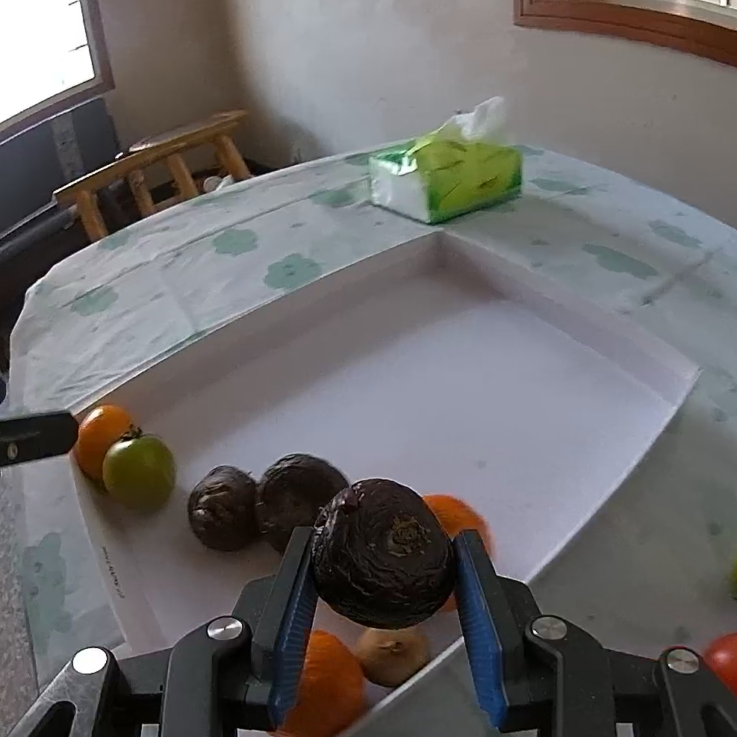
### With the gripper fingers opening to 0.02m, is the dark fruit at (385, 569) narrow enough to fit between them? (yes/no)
No

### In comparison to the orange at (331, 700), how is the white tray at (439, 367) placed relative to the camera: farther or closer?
farther

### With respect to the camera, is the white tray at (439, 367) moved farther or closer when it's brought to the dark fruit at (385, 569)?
closer

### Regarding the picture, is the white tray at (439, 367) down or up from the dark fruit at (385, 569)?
up

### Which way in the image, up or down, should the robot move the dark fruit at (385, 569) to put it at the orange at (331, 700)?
down

